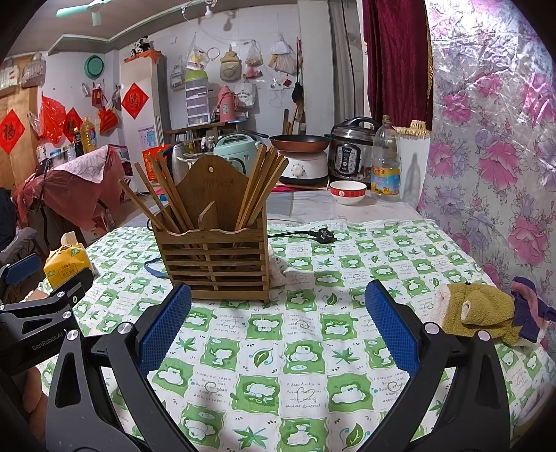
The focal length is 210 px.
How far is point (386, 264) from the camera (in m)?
0.342
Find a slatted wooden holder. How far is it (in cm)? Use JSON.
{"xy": [195, 256], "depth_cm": 26.0}
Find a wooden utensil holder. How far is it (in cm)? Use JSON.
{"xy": [221, 264], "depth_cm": 26.1}
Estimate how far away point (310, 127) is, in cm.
206.7
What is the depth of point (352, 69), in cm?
175.0
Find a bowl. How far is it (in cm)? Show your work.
Position in the image: (346, 192)
Edges: (330, 192), (365, 192)
Size in pixels = 365 − 330 = 35 px
Actual size ≈ 10.9 cm
Distance from the camera = focal length × actual size / size in pixels = 210 × 10.9 / 35 = 65.4 cm
